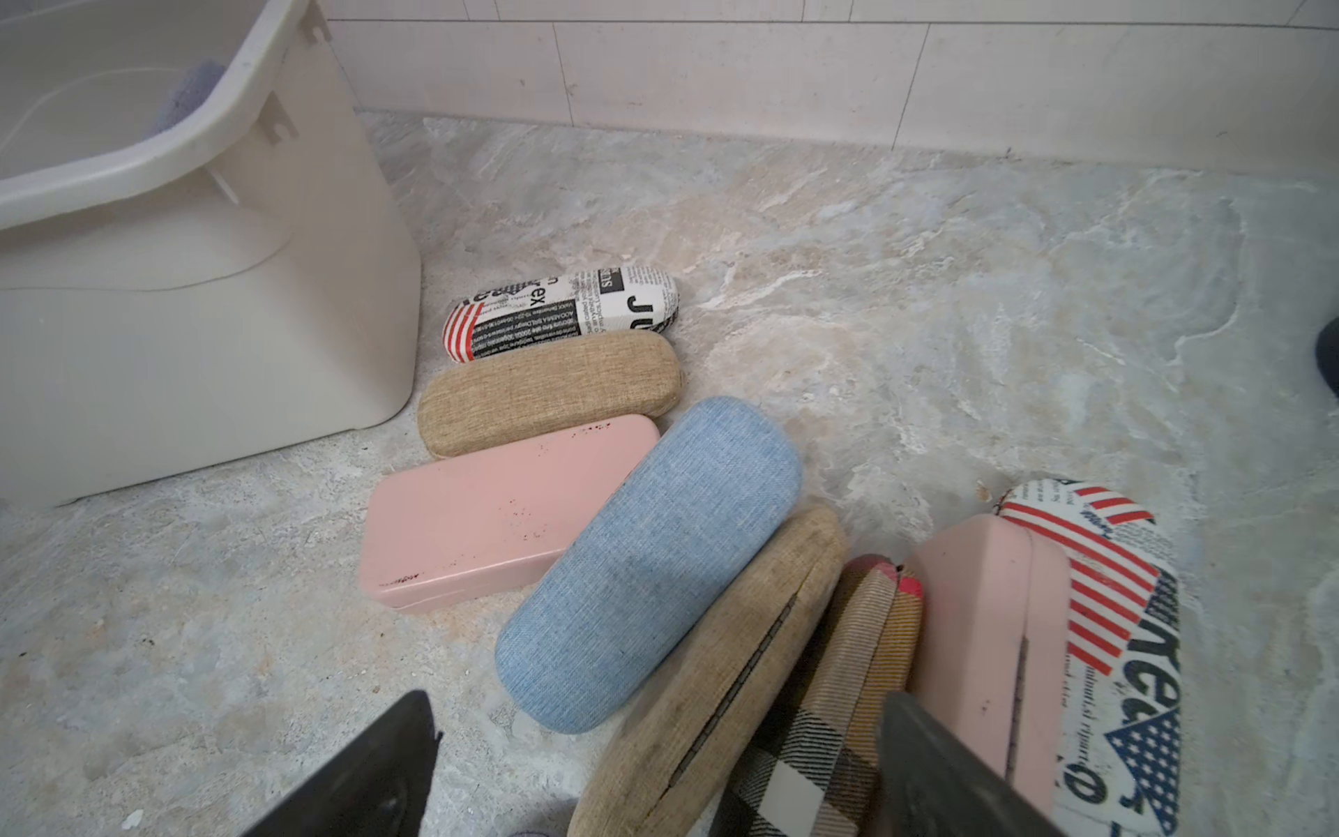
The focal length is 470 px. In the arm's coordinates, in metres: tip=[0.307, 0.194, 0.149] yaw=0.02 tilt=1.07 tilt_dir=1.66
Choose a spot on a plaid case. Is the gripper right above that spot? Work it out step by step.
Plaid case: at (806, 771)
Where the gripper would land: (680, 745)
Error right in the image ≈ 0.041 m
Error up in the image ≈ -0.007 m
Image right, in the arm's axes = (cos(yaw), sin(yaw)) = (cos(0.02), sin(0.02)) = (1.000, 0.020)
Image up, in the arm's axes = (-sin(yaw), cos(yaw)) = (-0.020, 1.000)
Move = error right × image right + error up × image up = 0.041 × (1.000, 0.020) + (-0.007) × (-0.020, 1.000) = (0.041, -0.006) m
New position = tip + move = (0.307, 0.194) + (0.041, -0.006) = (0.348, 0.188) m
Length of the move = √(0.041² + (-0.006)²) = 0.041 m
Lined up (within 0.02 m)? 0.041 ≥ 0.02, so no
